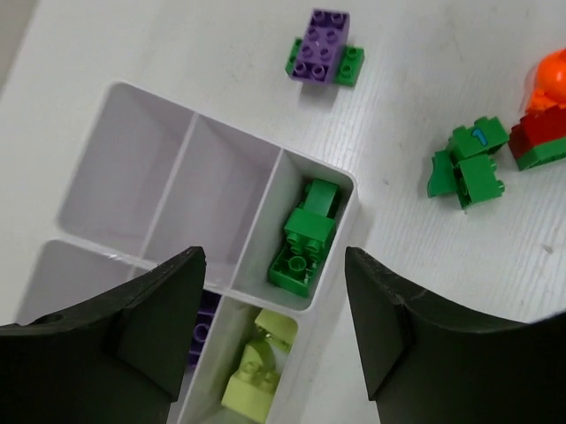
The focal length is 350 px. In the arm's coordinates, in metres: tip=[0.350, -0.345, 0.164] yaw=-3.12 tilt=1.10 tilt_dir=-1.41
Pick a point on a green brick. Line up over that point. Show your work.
Green brick: pixel (478, 185)
Going straight down, the gripper lands at: (321, 267)
Error right in the picture: about 0.112 m
Error up in the picture: about 0.054 m
Picture right, in the arm's axes = (cos(yaw), sin(yaw)) = (cos(-3.12), sin(-3.12)) = (-1.000, -0.022)
Picture up, in the arm's axes = (-sin(yaw), cos(yaw)) = (0.022, -1.000)
Move = error right * picture right + error up * picture up = 0.112 * (-1.000, -0.022) + 0.054 * (0.022, -1.000) = (-0.111, -0.056) m
Target = tip + move = (0.350, -0.345) + (-0.111, -0.056) = (0.239, -0.401) m
Distance to move = sqrt((-0.111)^2 + (-0.056)^2) = 0.124 m
Already lined up (within 0.02 m)? 0.124 >= 0.02, so no
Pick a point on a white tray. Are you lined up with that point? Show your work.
White tray: pixel (146, 215)
Going straight down, the gripper lands at: (321, 267)
Error right in the picture: about -0.121 m
Error up in the picture: about 0.038 m
Picture right, in the arm's axes = (cos(yaw), sin(yaw)) = (cos(-3.12), sin(-3.12)) = (-1.000, -0.022)
Picture up, in the arm's axes = (-sin(yaw), cos(yaw)) = (0.022, -1.000)
Move = error right * picture right + error up * picture up = -0.121 * (-1.000, -0.022) + 0.038 * (0.022, -1.000) = (0.122, -0.035) m
Target = tip + move = (0.350, -0.345) + (0.122, -0.035) = (0.472, -0.380) m
Distance to move = sqrt(0.122^2 + (-0.035)^2) = 0.127 m
Lined up (within 0.02 m)? 0.127 >= 0.02, so no
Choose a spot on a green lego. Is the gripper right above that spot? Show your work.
Green lego: pixel (486, 137)
Going straight down, the gripper lands at: (321, 267)
Error right in the picture: about 0.120 m
Error up in the picture: about 0.086 m
Picture right, in the arm's axes = (cos(yaw), sin(yaw)) = (cos(-3.12), sin(-3.12)) = (-1.000, -0.022)
Picture up, in the arm's axes = (-sin(yaw), cos(yaw)) = (0.022, -1.000)
Move = error right * picture right + error up * picture up = 0.120 * (-1.000, -0.022) + 0.086 * (0.022, -1.000) = (-0.118, -0.089) m
Target = tip + move = (0.350, -0.345) + (-0.118, -0.089) = (0.232, -0.434) m
Distance to move = sqrt((-0.118)^2 + (-0.089)^2) = 0.148 m
Lined up (within 0.02 m)? 0.148 >= 0.02, so no
